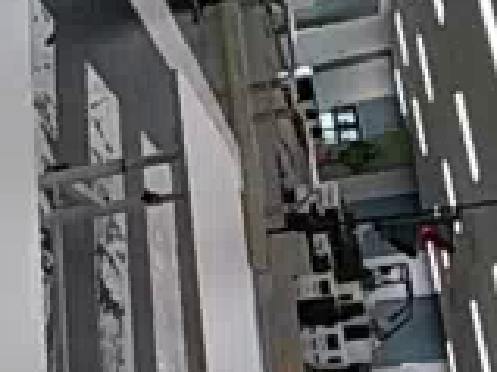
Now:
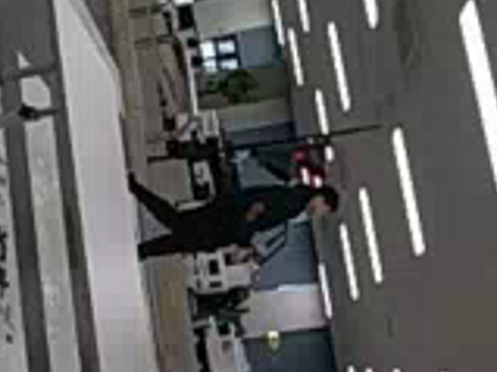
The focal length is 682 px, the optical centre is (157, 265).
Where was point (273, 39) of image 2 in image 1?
[395, 109]
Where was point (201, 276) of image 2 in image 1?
[319, 351]
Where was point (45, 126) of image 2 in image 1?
[166, 211]
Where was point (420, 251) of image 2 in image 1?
out of view
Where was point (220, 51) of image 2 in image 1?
[339, 122]
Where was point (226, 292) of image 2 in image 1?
[346, 368]
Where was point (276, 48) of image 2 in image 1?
[399, 118]
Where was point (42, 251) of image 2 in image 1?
[158, 329]
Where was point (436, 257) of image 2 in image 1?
out of view
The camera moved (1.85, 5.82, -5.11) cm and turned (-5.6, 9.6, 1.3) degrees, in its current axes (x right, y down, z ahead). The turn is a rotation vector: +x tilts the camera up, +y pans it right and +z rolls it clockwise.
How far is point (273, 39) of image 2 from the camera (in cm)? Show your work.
In image 1: (395, 109)
Lens distortion: small
Corrected for the turn = (395, 109) rotated by (5.6, -9.6, -1.3) degrees = (273, 41)
Shift in y = 41 - 39 = 2 px, too small to triangulate
Estimated depth ≈ 988.2 cm
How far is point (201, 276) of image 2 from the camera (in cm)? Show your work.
In image 1: (319, 351)
Lens distortion: small
Corrected for the turn = (319, 351) rotated by (5.6, -9.6, -1.3) degrees = (202, 280)
Shift in y = 280 - 276 = 4 px, too small to triangulate
Estimated depth ≈ 974.7 cm
